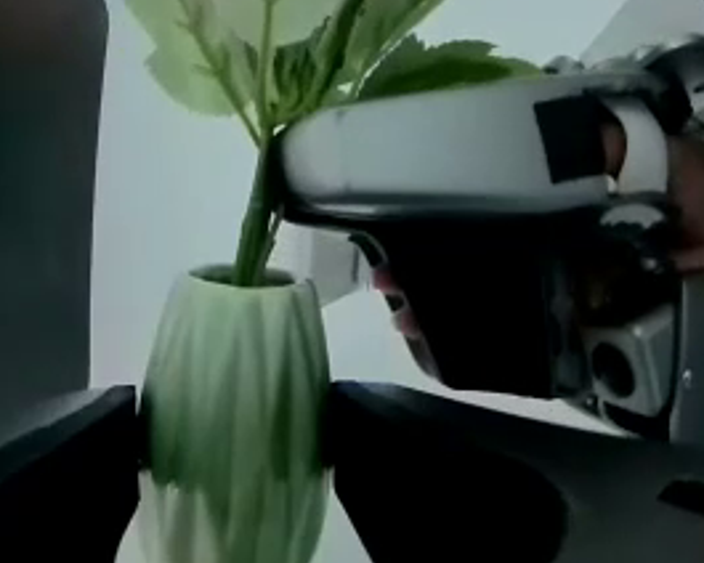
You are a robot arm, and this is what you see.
- depth offset the point at (x=1, y=219) relative to the pale green ribbed vase located at (x=235, y=410): 4.3 cm
